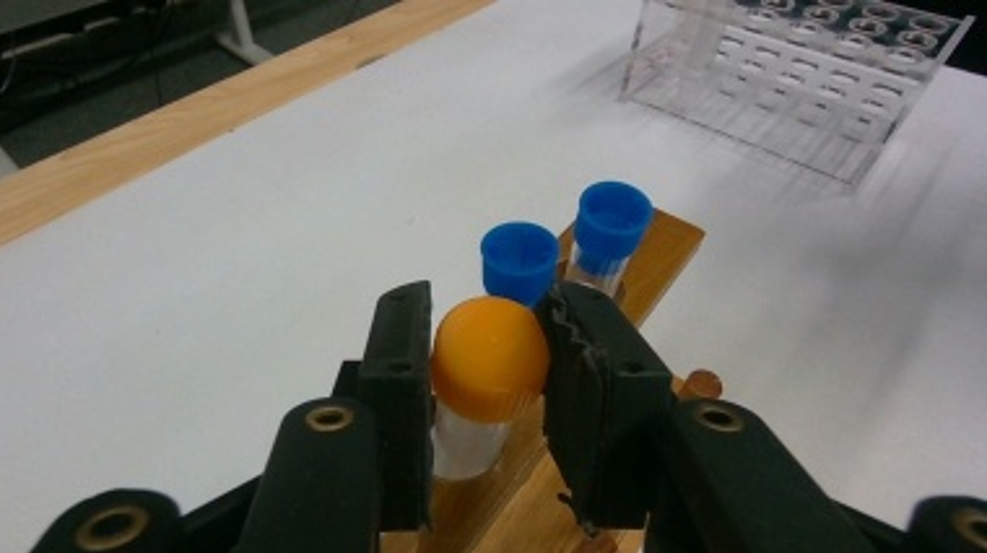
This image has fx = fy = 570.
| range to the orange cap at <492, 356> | 3.4 inches. |
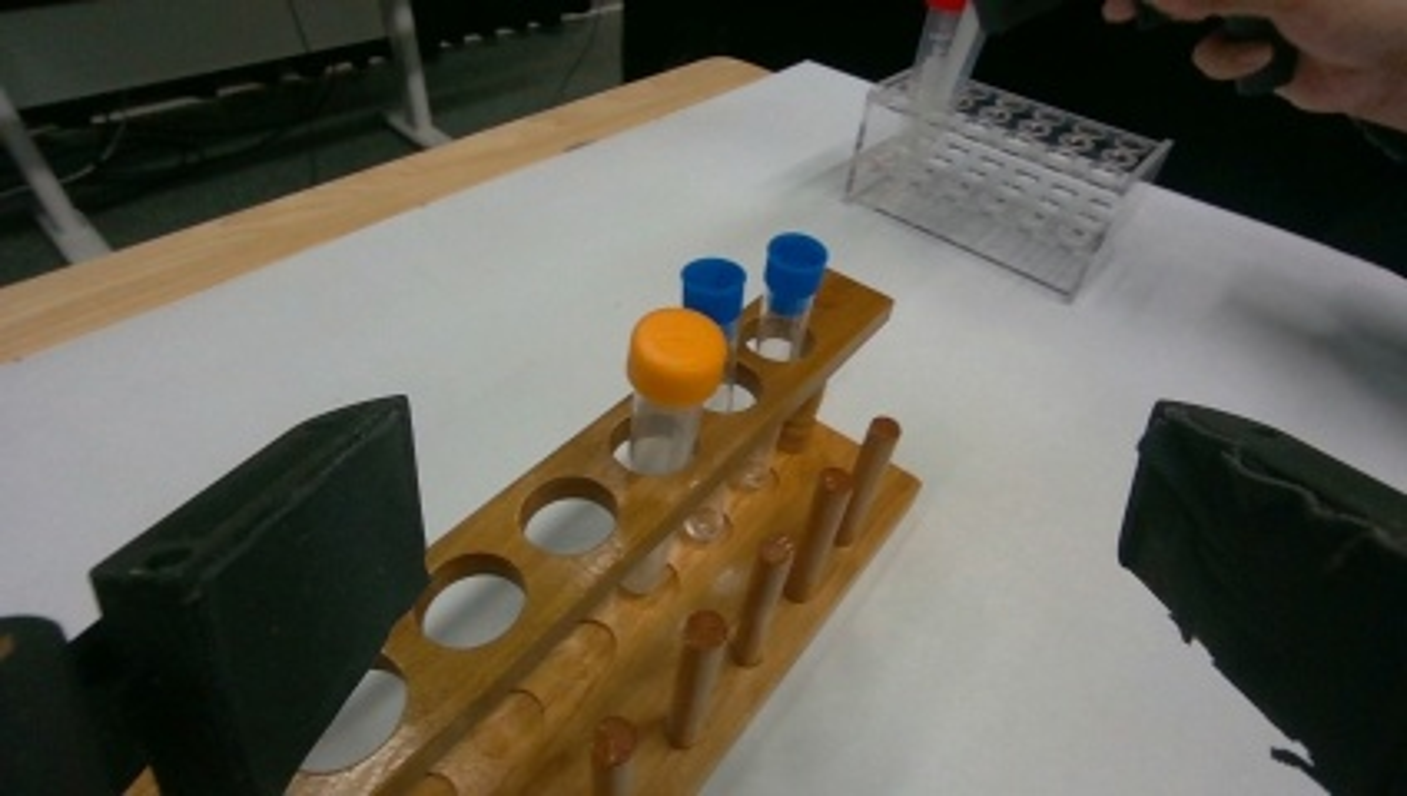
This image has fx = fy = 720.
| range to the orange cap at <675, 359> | 6.0 inches. |
